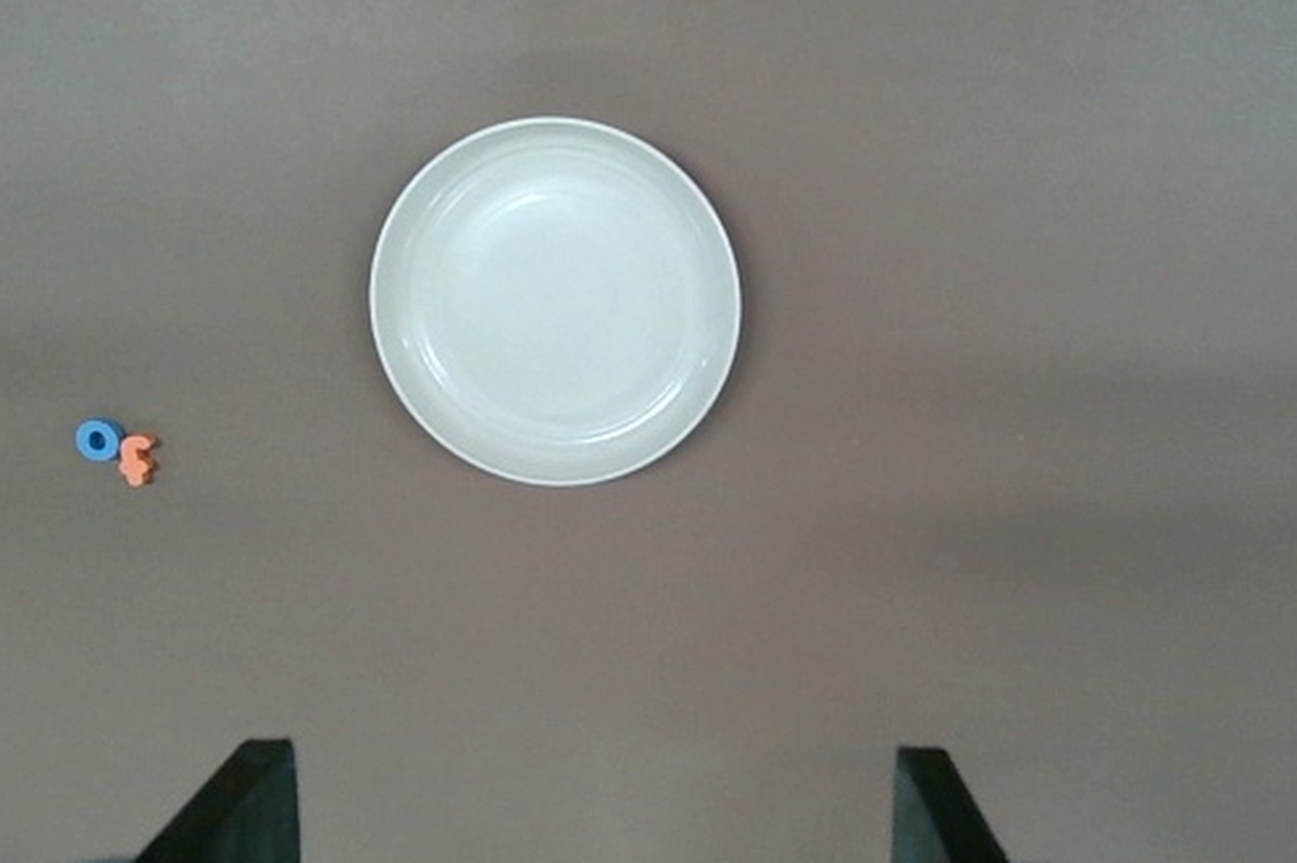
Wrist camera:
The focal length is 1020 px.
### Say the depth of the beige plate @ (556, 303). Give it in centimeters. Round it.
57 centimeters

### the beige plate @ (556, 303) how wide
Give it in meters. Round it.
0.20 meters

